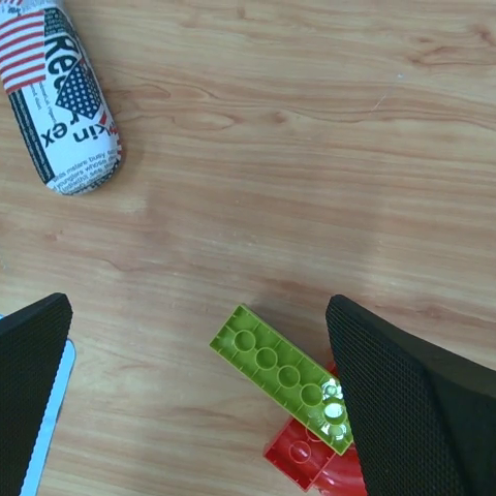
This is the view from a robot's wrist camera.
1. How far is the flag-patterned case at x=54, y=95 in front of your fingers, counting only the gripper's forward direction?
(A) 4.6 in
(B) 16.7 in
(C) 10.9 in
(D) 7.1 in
(D) 7.1 in
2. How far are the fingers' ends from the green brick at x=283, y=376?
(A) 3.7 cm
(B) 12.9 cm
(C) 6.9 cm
(B) 12.9 cm
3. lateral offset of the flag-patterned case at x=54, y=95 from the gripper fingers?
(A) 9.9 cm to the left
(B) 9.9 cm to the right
(A) 9.9 cm to the left
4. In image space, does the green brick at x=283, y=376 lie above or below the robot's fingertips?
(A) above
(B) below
(B) below
